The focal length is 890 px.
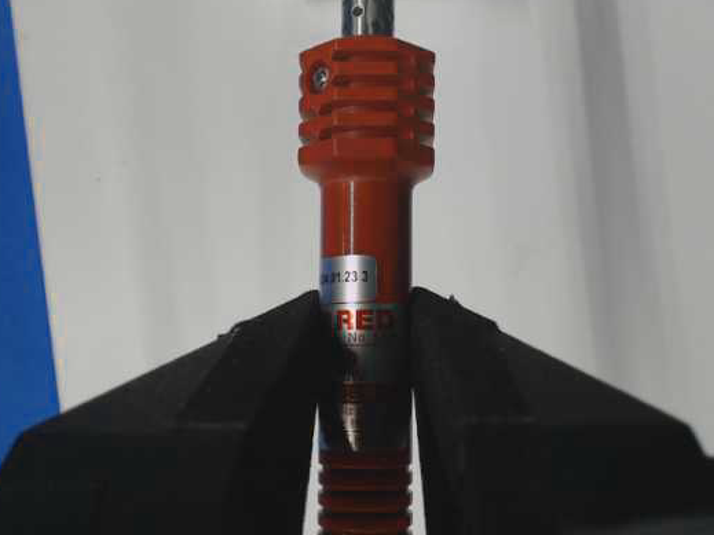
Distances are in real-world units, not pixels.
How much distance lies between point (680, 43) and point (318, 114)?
0.171m

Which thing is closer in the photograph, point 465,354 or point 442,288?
point 465,354

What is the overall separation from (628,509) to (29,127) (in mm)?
236

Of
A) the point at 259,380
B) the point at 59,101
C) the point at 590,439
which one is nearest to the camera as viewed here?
the point at 590,439

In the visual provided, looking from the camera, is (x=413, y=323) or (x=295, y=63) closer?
(x=413, y=323)

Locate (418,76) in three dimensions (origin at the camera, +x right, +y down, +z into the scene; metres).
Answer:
(0.011, -0.033, 0.155)

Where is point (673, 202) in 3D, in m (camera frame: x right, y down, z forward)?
(0.099, -0.020, 0.280)

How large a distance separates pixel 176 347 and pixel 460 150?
0.344ft

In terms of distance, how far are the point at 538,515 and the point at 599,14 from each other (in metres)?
0.236

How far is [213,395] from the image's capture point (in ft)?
0.311

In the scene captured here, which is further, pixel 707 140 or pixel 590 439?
pixel 707 140

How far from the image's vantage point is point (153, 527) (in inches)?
2.81

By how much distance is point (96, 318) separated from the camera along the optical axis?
0.268 m

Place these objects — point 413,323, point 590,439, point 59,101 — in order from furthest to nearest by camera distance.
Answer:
point 59,101, point 413,323, point 590,439

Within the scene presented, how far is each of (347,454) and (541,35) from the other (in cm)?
17.3

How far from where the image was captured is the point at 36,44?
26.7 centimetres

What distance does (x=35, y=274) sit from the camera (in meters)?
0.271

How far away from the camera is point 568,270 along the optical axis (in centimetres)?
27.8

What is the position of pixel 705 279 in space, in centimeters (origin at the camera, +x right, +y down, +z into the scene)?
(11.0, 0.4, 28.0)

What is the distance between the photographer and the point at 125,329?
0.269m

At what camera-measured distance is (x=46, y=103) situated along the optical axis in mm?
267

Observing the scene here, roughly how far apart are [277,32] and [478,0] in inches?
2.45

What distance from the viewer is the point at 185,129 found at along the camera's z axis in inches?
10.62
